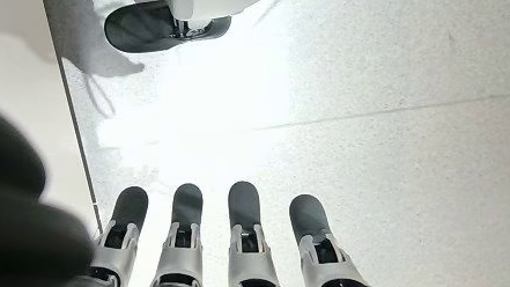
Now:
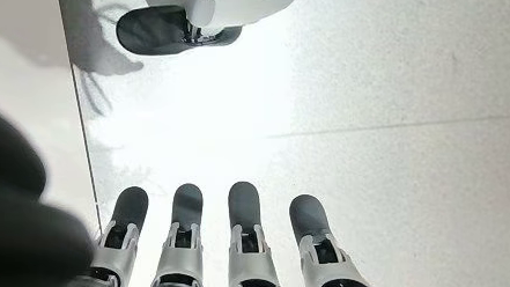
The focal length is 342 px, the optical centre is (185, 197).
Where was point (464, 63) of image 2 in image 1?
[461, 42]
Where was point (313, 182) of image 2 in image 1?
[314, 172]
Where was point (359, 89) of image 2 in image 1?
[354, 75]
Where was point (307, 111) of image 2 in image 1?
[302, 100]
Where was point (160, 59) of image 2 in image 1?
[150, 56]
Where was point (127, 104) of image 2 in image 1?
[121, 103]
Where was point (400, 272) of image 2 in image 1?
[406, 258]
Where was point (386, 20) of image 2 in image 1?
[379, 3]
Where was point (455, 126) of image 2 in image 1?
[455, 108]
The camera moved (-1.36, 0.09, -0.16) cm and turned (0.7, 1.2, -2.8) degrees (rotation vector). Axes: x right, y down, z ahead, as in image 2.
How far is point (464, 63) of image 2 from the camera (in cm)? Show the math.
Same point in image 1: (461, 42)
Lens distortion: small
Corrected for the turn = (461, 42) rotated by (-0.7, -1.2, 2.8) degrees = (455, 63)
Parallax in x = 455 − 464 = -9 px, too small to triangulate
Depth by eye ≈ 52.2 cm
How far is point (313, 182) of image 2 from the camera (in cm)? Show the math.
Same point in image 1: (314, 172)
Lens distortion: small
Corrected for the turn = (314, 172) rotated by (-0.7, -1.2, 2.8) degrees = (307, 182)
Parallax in x = 307 − 313 = -6 px, too small to triangulate
Depth by eye ≈ 57.4 cm
